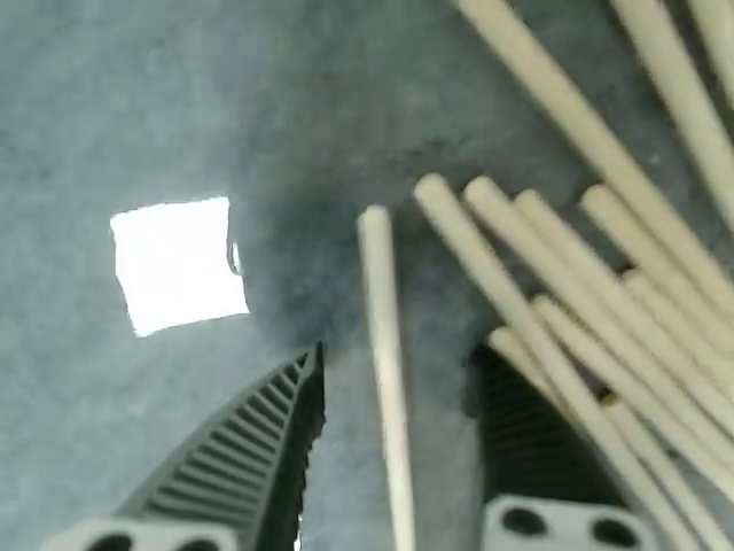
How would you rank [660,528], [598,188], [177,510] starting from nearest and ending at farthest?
[177,510]
[598,188]
[660,528]

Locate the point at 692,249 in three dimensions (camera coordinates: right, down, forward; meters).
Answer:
(0.067, -0.006, 0.107)

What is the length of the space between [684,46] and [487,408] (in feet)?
0.247

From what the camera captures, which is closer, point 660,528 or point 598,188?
point 598,188

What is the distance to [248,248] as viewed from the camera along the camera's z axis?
0.355 feet

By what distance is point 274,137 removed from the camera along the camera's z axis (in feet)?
0.323

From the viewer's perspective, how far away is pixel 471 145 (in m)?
0.100

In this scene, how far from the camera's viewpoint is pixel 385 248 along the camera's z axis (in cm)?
10.7

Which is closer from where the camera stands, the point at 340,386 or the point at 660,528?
the point at 340,386

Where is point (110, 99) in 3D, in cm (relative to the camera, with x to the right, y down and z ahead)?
(-4.6, -3.2, 9.5)

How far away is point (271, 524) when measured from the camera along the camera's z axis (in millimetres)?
81

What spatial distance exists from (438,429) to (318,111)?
8.3 centimetres

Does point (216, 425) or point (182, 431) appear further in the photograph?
point (182, 431)

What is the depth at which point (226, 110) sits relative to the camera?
0.315 feet

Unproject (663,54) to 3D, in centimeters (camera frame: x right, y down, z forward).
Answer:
(5.3, -3.9, 9.2)

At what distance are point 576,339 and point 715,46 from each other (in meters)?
0.062

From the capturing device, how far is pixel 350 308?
0.115 metres

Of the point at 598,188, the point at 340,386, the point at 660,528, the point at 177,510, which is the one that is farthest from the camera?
the point at 660,528

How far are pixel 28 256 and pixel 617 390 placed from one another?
13.5 centimetres

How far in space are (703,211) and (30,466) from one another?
171 mm

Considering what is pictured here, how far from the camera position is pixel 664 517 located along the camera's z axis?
0.473 ft

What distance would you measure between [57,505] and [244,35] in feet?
0.431

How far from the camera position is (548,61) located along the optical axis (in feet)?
0.303
